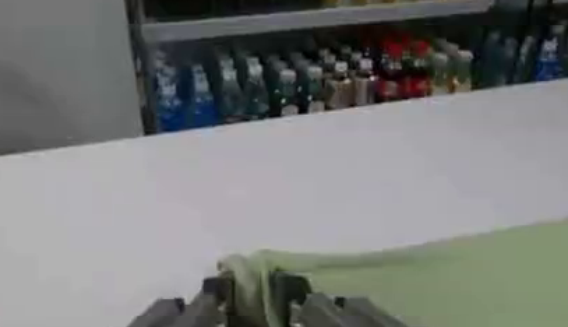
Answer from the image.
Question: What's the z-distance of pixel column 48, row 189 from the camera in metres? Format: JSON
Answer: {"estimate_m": 0.30}

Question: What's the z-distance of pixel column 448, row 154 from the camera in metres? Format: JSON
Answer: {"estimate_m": 0.35}

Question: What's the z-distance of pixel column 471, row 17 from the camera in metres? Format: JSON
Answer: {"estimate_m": 1.34}

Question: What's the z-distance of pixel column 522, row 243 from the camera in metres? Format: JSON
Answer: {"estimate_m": 0.26}

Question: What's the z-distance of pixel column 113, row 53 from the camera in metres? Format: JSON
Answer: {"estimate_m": 1.54}

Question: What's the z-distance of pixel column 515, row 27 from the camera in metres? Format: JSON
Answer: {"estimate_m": 1.23}

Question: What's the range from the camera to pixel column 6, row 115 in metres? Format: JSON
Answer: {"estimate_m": 1.53}

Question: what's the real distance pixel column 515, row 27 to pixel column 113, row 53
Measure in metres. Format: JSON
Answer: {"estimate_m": 1.20}

